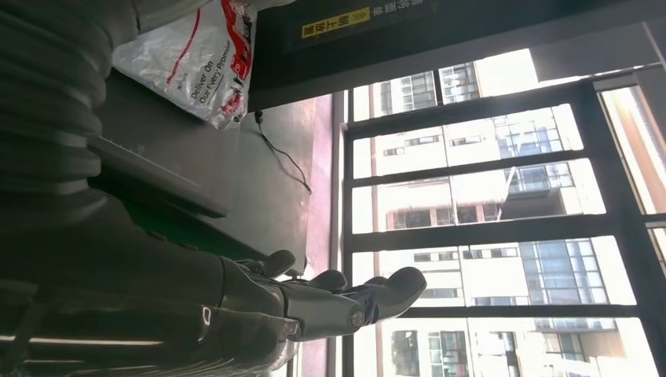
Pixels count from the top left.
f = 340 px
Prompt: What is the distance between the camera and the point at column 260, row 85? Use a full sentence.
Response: The range from the camera to the point at column 260, row 85 is 42.8 cm.

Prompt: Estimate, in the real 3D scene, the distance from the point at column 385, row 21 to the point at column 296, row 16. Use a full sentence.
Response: The point at column 385, row 21 and the point at column 296, row 16 sit about 12.7 cm from each other.

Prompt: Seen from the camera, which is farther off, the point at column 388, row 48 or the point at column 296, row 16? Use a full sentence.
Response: When the point at column 388, row 48 and the point at column 296, row 16 are compared by camera distance, the farther is the point at column 296, row 16.

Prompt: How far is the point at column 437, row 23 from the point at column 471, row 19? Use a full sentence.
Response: The point at column 437, row 23 and the point at column 471, row 19 are 3.4 cm apart.

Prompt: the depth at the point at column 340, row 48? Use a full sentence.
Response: Seen from the camera, the point at column 340, row 48 lies at a depth of 39.8 cm.

